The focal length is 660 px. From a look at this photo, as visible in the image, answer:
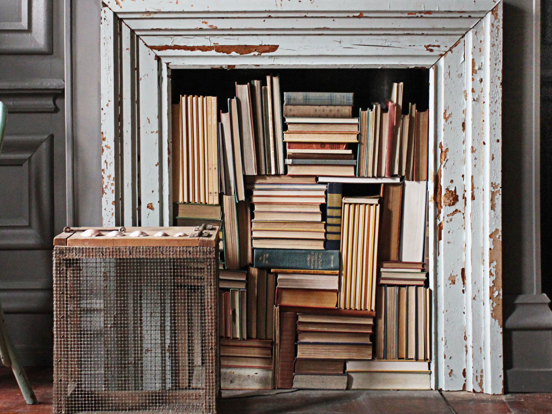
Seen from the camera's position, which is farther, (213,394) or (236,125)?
(236,125)

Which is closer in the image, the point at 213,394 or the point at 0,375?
the point at 213,394

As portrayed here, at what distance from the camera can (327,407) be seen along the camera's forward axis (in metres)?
2.13

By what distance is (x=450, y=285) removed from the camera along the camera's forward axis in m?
2.30

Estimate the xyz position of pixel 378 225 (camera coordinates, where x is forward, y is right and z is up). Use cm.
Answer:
(231, 35, -6)

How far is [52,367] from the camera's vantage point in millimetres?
2260

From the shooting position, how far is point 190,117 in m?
2.31

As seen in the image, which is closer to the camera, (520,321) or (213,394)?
(213,394)

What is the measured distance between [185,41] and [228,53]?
16 cm

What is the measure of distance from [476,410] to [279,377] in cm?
65

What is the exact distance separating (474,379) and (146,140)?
1.39 metres

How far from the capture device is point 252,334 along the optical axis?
2.33 m

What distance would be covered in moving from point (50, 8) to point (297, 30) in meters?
0.88

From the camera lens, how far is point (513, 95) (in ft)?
7.52

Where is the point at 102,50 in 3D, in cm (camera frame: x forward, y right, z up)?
(222, -60, 54)

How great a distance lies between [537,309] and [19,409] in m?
1.74

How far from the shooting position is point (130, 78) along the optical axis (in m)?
2.25

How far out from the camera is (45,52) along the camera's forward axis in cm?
231

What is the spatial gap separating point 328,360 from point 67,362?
896 mm

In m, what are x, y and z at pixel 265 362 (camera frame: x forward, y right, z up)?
(2.32, -0.04, -0.54)

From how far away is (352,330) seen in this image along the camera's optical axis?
2.32 meters
